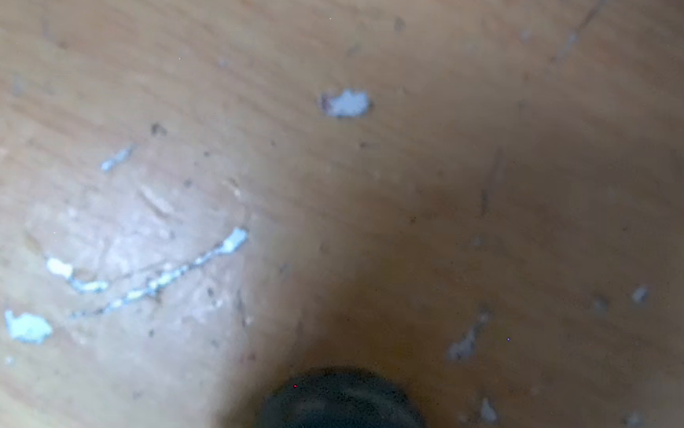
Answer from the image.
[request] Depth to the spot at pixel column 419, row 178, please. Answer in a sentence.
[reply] The spot at pixel column 419, row 178 sits 8.6 centimetres from the camera.
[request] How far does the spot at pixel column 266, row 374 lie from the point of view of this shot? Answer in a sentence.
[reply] The distance from the camera to the spot at pixel column 266, row 374 is 9.6 centimetres.
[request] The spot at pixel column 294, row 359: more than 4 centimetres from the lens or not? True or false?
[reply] true
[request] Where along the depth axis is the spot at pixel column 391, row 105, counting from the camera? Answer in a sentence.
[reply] Seen from the camera, the spot at pixel column 391, row 105 lies at a depth of 8.2 centimetres.
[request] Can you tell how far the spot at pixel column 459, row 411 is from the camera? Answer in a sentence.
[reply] In this image, the depth of the spot at pixel column 459, row 411 is roughly 9.8 centimetres.
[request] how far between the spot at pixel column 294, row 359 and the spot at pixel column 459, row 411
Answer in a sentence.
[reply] The distance from the spot at pixel column 294, row 359 to the spot at pixel column 459, row 411 is 3.1 centimetres.
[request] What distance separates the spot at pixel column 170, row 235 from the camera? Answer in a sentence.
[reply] Seen from the camera, the spot at pixel column 170, row 235 lies at a depth of 8.9 centimetres.
